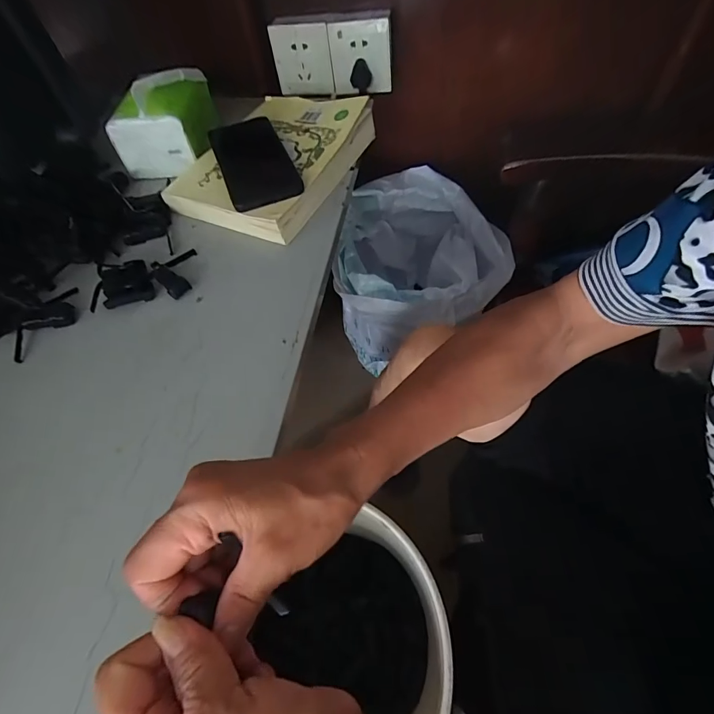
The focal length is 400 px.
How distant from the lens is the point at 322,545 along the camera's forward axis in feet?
0.631

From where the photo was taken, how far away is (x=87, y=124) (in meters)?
0.502

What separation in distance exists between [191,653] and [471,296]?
21.37 inches

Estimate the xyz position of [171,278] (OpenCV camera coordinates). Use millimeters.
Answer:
(-186, -79, 404)

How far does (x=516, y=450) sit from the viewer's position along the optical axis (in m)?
0.439

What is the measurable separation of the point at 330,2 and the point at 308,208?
1.300 ft

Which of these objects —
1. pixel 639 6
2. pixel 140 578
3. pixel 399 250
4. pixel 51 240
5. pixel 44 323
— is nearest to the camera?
pixel 140 578

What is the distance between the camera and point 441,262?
71.2 cm

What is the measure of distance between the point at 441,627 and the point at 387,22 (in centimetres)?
74.5

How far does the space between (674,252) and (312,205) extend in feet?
1.109

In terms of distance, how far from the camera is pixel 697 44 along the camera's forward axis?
0.499m

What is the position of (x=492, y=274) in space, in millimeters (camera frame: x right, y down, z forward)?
(207, -127, 618)

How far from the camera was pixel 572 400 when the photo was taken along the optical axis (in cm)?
41.9

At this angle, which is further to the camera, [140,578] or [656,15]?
[656,15]

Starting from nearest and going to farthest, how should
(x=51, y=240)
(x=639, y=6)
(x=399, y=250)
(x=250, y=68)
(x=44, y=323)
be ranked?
1. (x=44, y=323)
2. (x=51, y=240)
3. (x=639, y=6)
4. (x=250, y=68)
5. (x=399, y=250)

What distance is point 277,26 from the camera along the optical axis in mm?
570

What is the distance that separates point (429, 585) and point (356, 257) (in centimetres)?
49.6

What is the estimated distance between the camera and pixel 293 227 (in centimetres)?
43.6

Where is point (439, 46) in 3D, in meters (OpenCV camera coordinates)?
(0.122, -0.460, 0.597)

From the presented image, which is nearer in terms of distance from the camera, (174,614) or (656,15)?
(174,614)

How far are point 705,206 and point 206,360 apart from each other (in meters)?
0.362

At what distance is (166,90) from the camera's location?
0.458m

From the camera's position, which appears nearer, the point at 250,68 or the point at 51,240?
the point at 51,240
